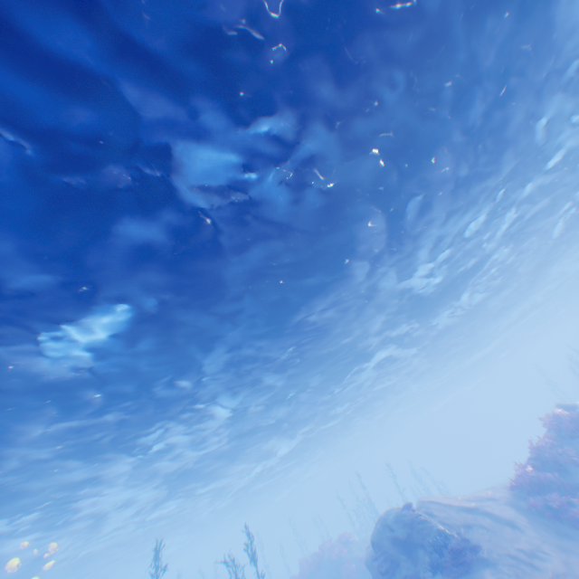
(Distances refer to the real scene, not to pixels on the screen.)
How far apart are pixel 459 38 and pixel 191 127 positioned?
7.22 meters

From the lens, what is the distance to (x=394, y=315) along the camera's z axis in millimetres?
18234

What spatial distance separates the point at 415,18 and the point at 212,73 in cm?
494

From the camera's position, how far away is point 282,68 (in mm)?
6215

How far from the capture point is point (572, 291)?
38.7 metres

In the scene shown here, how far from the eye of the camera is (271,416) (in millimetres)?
21562

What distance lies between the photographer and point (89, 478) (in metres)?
15.7

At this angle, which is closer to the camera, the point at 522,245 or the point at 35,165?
the point at 35,165

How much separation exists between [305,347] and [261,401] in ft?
17.9

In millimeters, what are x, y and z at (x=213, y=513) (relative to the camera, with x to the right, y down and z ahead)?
(-10054, 29802, 38531)

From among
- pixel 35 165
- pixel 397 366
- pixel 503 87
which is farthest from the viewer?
pixel 397 366

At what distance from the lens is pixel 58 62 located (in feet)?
15.7

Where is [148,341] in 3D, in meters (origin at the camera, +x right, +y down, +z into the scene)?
(-5.00, 1.85, 10.30)

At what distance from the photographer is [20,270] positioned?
266 inches

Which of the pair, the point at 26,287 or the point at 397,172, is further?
the point at 397,172

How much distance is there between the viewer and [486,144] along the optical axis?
35.2ft

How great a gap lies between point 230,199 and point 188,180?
1.19 metres

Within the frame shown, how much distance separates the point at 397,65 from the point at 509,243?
1587 centimetres

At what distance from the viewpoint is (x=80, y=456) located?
540 inches

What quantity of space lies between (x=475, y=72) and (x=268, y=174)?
6.77m

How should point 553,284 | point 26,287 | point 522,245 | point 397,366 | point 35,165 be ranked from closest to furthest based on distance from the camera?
point 35,165
point 26,287
point 522,245
point 397,366
point 553,284

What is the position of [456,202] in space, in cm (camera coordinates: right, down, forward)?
(721, -377, 1251)
